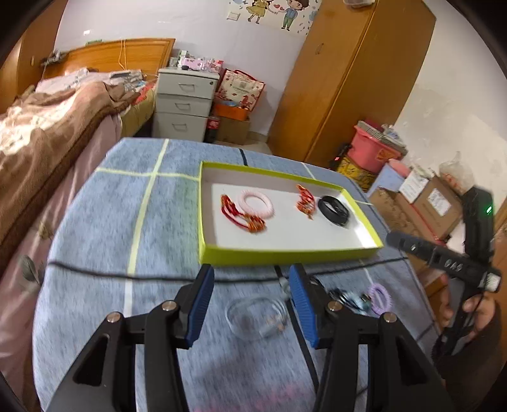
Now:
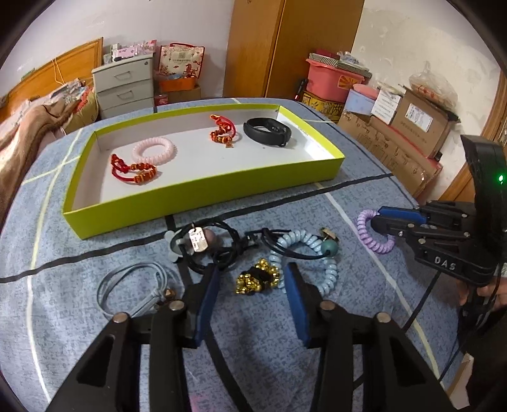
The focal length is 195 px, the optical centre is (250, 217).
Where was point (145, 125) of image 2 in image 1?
[247, 175]
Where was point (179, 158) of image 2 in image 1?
[276, 217]
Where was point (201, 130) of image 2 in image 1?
[286, 193]
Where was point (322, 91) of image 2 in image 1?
[361, 160]
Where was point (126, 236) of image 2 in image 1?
[246, 273]
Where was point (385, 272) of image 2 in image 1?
hidden
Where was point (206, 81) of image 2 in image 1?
[257, 116]
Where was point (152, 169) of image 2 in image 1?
[262, 223]
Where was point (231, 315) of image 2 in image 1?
hidden
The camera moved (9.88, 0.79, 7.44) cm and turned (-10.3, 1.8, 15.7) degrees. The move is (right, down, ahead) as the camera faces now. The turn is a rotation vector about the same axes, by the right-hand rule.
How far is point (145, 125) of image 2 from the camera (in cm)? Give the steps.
Same point in image 1: (247, 175)
Lens distortion: too large to triangulate
Depth ≈ 20.7 cm
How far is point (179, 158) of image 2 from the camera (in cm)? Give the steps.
Same point in image 1: (276, 217)
Lens distortion: too large to triangulate
Depth ≈ 19.7 cm
